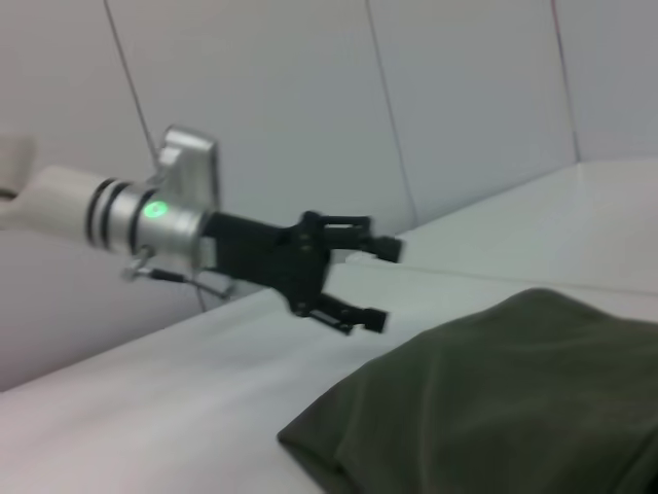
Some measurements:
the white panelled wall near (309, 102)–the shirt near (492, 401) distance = 65 cm
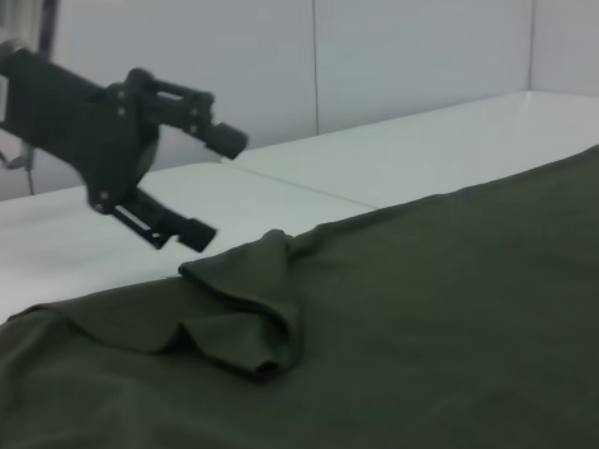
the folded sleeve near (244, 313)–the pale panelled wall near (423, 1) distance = 77 cm
